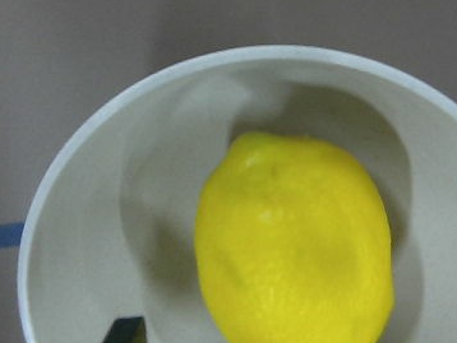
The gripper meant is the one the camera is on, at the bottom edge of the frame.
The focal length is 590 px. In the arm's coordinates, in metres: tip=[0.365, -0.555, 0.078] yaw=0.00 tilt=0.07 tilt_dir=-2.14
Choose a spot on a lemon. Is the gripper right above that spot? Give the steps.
Lemon: at (292, 255)
Where the gripper would land: (320, 289)
Gap right in the image ≈ -0.008 m
Gap up in the image ≈ 0.010 m
Image right, in the arm's axes = (cos(yaw), sin(yaw)) = (cos(0.00), sin(0.00)) = (1.000, 0.000)
Image up, in the arm's axes = (-sin(yaw), cos(yaw)) = (0.000, 1.000)
Move = gap right × image right + gap up × image up = -0.008 × (1.000, 0.000) + 0.010 × (0.000, 1.000) = (-0.008, 0.010) m
Goal = tip + move = (0.365, -0.555) + (-0.008, 0.010) = (0.357, -0.545) m
Distance to move = √((-0.008)² + 0.010²) = 0.013 m
Lined up (within 0.02 m)? 0.013 < 0.02, so yes
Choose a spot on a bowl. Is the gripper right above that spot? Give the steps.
Bowl: at (74, 193)
Where the gripper would land: (320, 289)
Gap right in the image ≈ -0.072 m
Gap up in the image ≈ 0.033 m
Image right, in the arm's axes = (cos(yaw), sin(yaw)) = (cos(0.00), sin(0.00)) = (1.000, 0.000)
Image up, in the arm's axes = (-sin(yaw), cos(yaw)) = (0.000, 1.000)
Move = gap right × image right + gap up × image up = -0.072 × (1.000, 0.000) + 0.033 × (0.000, 1.000) = (-0.072, 0.033) m
Goal = tip + move = (0.365, -0.555) + (-0.072, 0.033) = (0.293, -0.522) m
Distance to move = √((-0.072)² + 0.033²) = 0.079 m
Lined up (within 0.02 m)? 0.079 ≥ 0.02, so no
